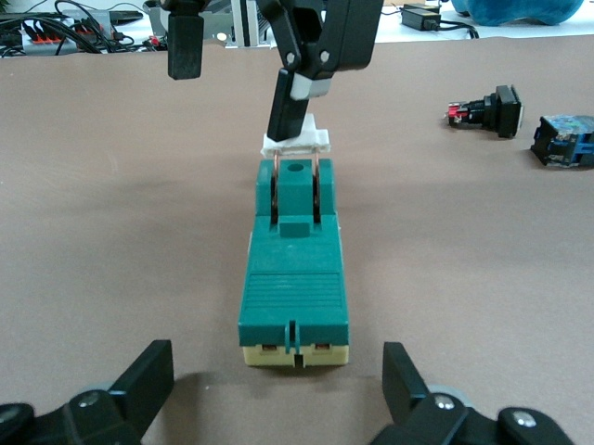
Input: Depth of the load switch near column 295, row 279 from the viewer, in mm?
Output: Roughly 150 millimeters.
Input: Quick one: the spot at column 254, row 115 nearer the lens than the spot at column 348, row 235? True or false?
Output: False.
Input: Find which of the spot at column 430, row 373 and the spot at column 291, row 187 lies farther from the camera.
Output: The spot at column 291, row 187.
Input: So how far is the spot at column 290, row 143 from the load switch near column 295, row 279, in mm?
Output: Roughly 95 millimeters.
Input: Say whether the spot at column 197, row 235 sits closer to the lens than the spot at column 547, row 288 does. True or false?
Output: False.
